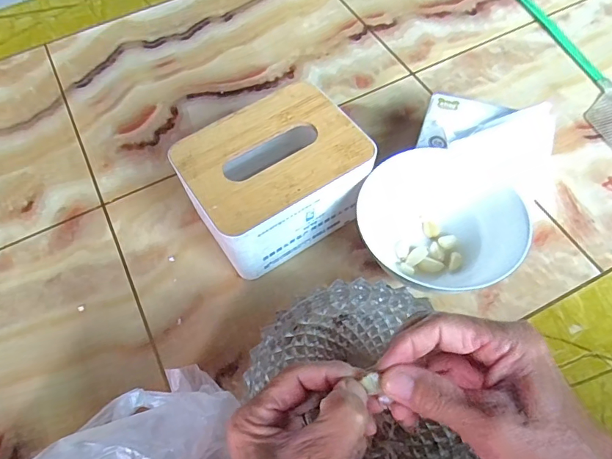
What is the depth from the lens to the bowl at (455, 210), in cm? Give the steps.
Opposite edges: (356, 218), (530, 218)
Actual size across the line of sight ≈ 16.3 cm
Apparent size = 530 − 356 = 174 px
Focal length ≈ 440 px
Depth = focal length × actual size ÷ apparent size = 440 × 16.3 ÷ 174 = 41.2 cm
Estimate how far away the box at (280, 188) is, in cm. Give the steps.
Opposite edges: (202, 221), (358, 125)
Actual size across the line of sight ≈ 17.7 cm
Apparent size = √((358 − 202)² + (221 − 125)²) = 183 px
Depth = focal length × actual size ÷ apparent size = 440 × 17.7 ÷ 183 = 42.6 cm
